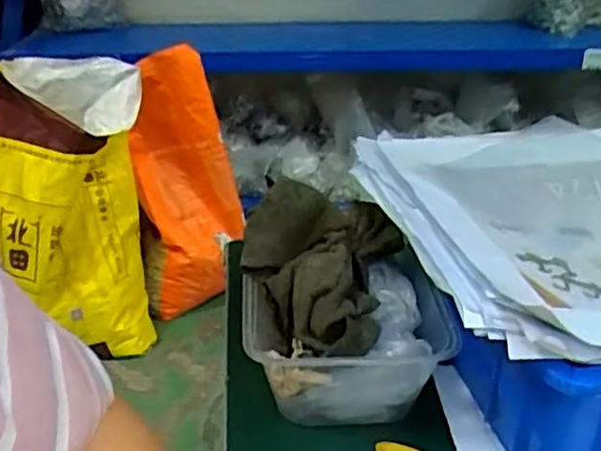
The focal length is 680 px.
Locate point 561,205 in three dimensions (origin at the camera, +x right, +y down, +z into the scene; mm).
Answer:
(146, -11, 374)

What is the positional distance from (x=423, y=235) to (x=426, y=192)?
4.3 centimetres

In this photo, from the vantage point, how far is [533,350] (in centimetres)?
27.4

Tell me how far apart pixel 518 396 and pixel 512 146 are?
0.551ft

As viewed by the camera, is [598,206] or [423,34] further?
[423,34]

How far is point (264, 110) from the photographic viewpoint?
2.55 meters

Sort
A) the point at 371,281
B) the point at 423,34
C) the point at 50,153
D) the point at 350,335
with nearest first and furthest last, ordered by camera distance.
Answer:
the point at 350,335, the point at 371,281, the point at 50,153, the point at 423,34

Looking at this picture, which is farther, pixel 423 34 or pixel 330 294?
pixel 423 34

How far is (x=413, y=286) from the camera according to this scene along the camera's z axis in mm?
413

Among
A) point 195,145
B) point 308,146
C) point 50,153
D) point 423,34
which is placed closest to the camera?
point 50,153

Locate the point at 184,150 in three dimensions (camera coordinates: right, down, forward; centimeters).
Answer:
(-31.8, -20.4, 185.1)

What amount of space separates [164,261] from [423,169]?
57.95 inches

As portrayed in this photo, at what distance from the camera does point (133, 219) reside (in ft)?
5.88

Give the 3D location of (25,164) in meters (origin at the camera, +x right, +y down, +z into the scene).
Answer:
(-0.643, -0.143, 1.589)

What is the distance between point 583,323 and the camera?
27.6 centimetres

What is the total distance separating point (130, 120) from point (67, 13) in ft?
2.40

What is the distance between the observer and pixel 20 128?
1.54m

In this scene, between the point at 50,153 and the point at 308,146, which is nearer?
the point at 50,153

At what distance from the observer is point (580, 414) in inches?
12.46

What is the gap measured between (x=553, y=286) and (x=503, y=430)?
0.317 ft

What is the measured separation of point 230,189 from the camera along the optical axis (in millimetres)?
1913

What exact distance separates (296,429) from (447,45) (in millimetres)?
2077

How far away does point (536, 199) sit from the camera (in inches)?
14.87
